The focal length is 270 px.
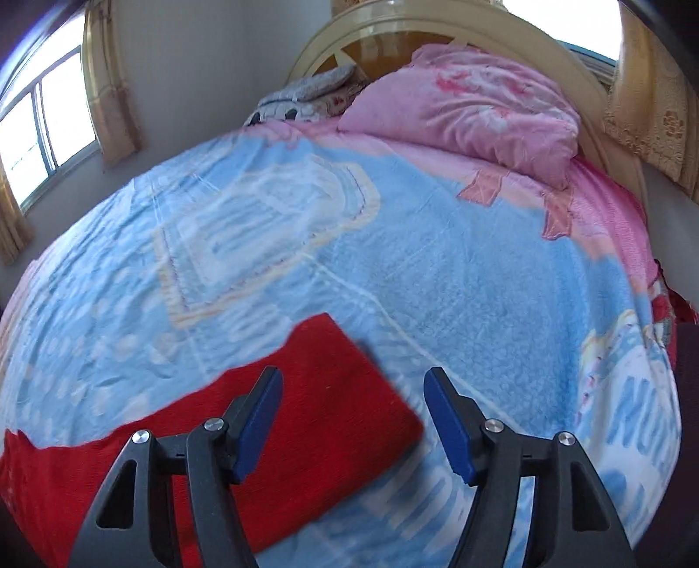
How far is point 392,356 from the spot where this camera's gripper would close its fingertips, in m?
0.04

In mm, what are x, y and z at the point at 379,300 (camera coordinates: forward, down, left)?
(201, 0, -21)

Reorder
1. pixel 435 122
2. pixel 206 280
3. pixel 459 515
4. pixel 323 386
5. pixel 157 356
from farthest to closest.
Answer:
pixel 435 122 > pixel 206 280 > pixel 157 356 > pixel 323 386 > pixel 459 515

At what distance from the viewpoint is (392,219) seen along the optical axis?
276 millimetres

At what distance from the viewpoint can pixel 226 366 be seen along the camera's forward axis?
0.571 ft

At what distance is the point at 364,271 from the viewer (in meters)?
0.22

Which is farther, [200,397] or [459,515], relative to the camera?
[200,397]

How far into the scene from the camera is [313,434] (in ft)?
0.42

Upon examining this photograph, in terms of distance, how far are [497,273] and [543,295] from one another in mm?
47

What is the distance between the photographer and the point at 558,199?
315mm

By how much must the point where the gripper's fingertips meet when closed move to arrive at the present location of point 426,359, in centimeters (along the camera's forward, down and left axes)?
(3.3, 0.1, -4.6)

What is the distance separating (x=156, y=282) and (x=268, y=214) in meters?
0.16

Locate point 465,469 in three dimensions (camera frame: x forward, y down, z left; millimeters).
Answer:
(64, 50, -34)

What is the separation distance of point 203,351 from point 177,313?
65 millimetres

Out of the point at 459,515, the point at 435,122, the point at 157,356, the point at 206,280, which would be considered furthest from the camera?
the point at 435,122

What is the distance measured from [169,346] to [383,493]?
0.652 feet

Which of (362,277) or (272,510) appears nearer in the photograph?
(272,510)

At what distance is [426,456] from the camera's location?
11.9 centimetres

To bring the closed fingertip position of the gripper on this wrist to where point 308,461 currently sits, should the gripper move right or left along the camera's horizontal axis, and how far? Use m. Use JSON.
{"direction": "left", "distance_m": 0.023}

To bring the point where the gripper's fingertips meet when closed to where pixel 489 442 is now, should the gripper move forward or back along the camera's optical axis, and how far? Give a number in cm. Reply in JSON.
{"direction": "back", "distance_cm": 6.3}

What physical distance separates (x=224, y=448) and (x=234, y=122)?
217.1cm

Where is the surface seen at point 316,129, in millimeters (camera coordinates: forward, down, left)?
(681, -511, 104)

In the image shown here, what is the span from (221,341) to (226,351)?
0.036 ft

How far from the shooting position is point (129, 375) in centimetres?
17.2

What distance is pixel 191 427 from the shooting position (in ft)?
0.44

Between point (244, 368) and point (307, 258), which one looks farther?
point (307, 258)

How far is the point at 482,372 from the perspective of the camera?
0.15 m
